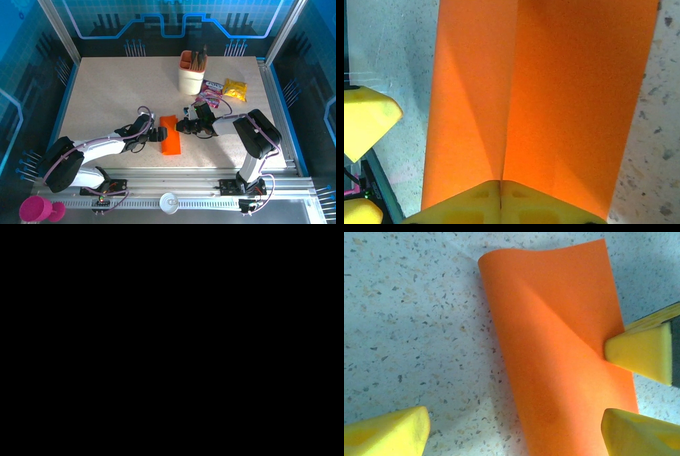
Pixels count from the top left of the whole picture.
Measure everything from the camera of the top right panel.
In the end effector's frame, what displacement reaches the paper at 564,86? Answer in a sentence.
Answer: Shift 2.4 centimetres to the right, 3.1 centimetres up and 2.3 centimetres forward.
